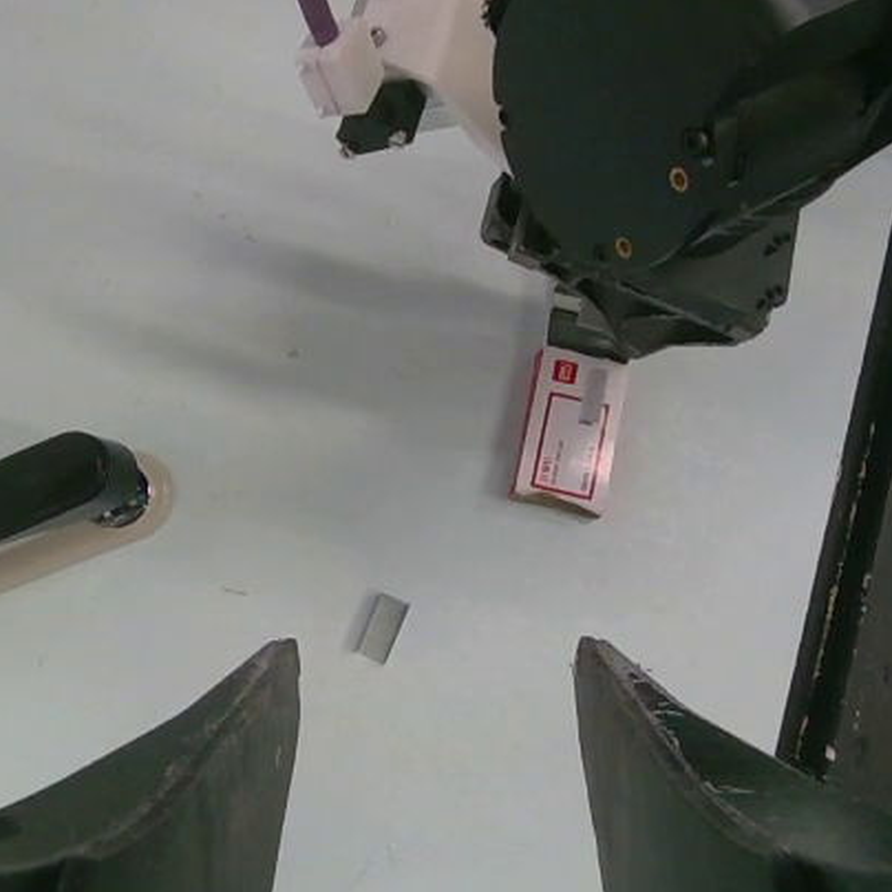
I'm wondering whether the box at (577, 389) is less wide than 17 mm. no
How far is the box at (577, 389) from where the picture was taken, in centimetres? 35.8 cm
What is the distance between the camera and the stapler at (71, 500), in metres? 0.277 m
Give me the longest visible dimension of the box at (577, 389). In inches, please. 2.6 in
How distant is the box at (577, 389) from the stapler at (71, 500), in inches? 7.8 in
